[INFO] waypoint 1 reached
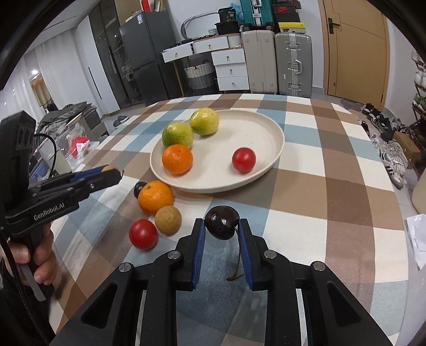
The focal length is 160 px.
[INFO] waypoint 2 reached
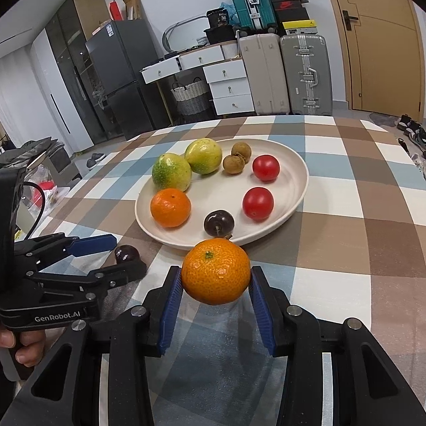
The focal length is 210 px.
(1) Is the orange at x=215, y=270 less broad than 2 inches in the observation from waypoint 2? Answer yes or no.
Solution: Yes.
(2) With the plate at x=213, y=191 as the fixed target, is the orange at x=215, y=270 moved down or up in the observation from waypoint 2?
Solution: Up.
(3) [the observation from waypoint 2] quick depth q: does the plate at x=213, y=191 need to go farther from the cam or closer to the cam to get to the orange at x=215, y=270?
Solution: Closer.
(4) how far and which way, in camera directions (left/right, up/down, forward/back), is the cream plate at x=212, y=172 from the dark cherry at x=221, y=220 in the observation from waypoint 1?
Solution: 0.5 inches left / 1.6 inches up / 3.9 inches forward.
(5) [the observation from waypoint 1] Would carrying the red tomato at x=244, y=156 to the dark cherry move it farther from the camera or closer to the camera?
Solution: Closer.
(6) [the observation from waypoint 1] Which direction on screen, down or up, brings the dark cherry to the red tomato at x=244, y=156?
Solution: Up.
